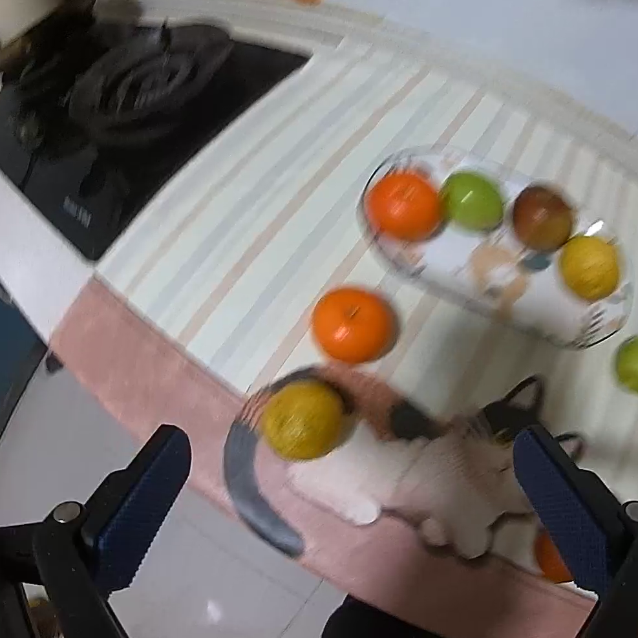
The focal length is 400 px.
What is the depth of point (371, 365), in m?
0.32
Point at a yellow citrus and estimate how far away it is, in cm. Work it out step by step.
Pixel: (302, 419)
Edge pixels: (260, 420), (342, 420)
Span in pixels = 342 - 260 = 82 px
Actual span ~ 5.7 cm
Depth = focal length * actual span / span in pixels = 400 * 5.7 / 82 = 27.8 cm
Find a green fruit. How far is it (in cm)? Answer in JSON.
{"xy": [470, 200], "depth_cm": 32.3}
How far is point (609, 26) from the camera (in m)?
0.27
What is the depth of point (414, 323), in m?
0.34
